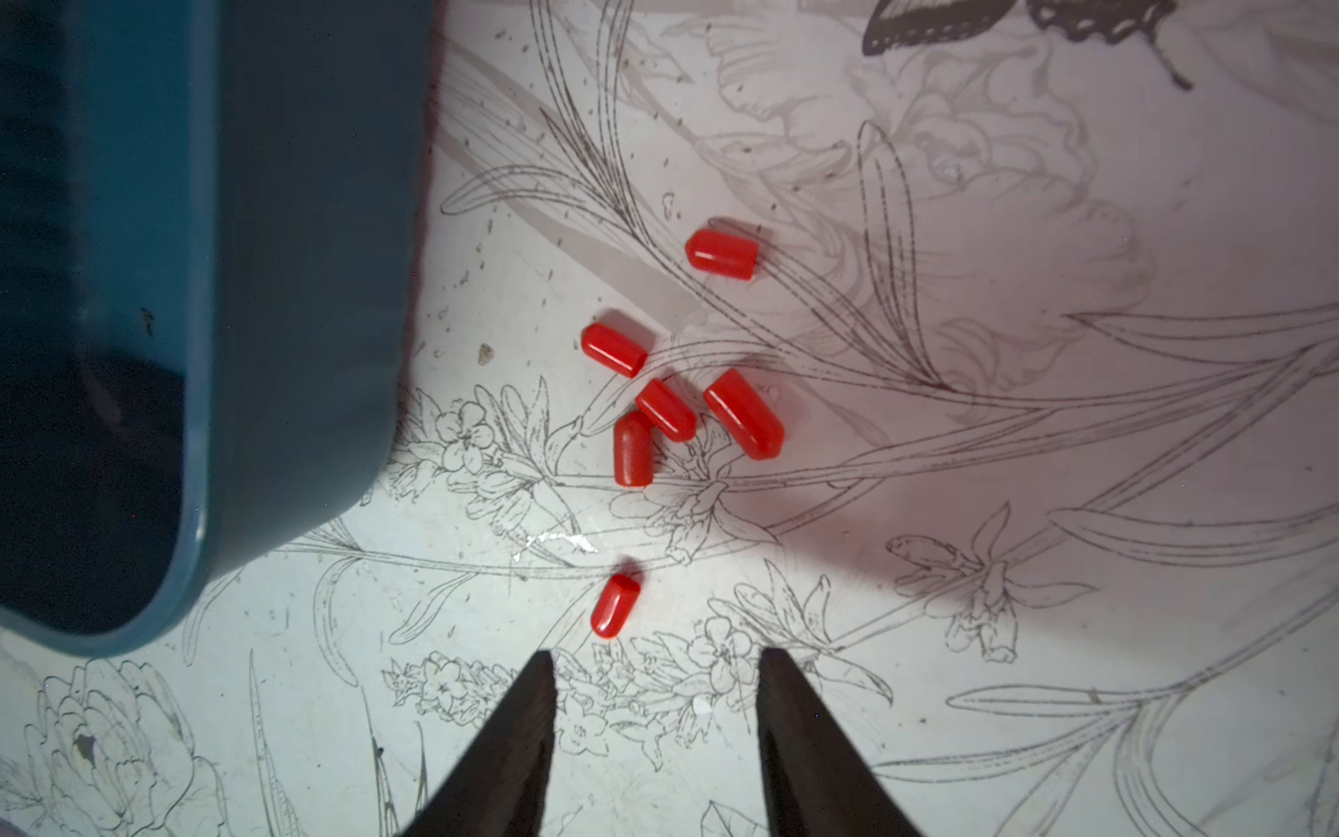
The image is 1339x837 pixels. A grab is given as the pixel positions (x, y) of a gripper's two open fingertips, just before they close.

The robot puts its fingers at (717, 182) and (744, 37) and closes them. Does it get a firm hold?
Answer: No

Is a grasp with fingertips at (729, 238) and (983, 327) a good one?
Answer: No

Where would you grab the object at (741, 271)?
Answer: [[706, 320], [740, 188]]

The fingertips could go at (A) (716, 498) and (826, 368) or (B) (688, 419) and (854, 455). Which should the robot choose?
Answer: A

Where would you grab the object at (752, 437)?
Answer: [[684, 324], [812, 506]]

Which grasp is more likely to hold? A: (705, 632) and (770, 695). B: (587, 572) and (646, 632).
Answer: B

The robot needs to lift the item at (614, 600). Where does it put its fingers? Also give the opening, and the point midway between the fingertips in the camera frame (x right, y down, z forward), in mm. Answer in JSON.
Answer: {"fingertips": [[573, 573], [663, 632]], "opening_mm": 32, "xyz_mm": [-12, 55, 144]}

